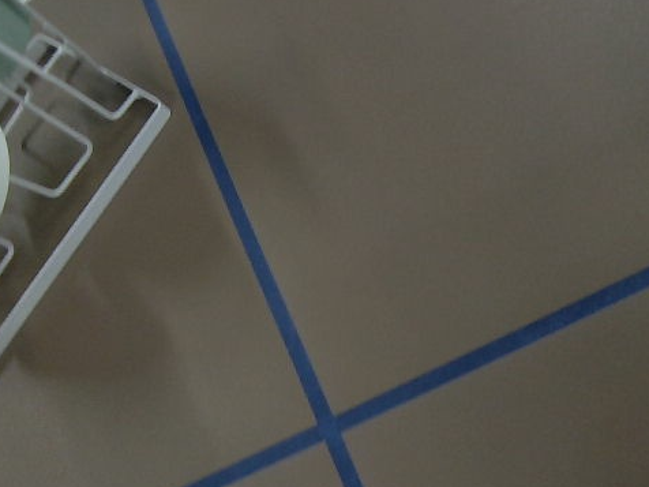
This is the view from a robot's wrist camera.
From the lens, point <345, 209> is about 15in away.
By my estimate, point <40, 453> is 16in from the camera.
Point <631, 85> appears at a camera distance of 14in.
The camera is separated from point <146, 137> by 17in.
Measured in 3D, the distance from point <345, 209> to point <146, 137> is 6in.
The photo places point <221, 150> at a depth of 16in.
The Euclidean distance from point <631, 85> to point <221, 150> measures 10in.
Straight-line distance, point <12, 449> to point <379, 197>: 11in.
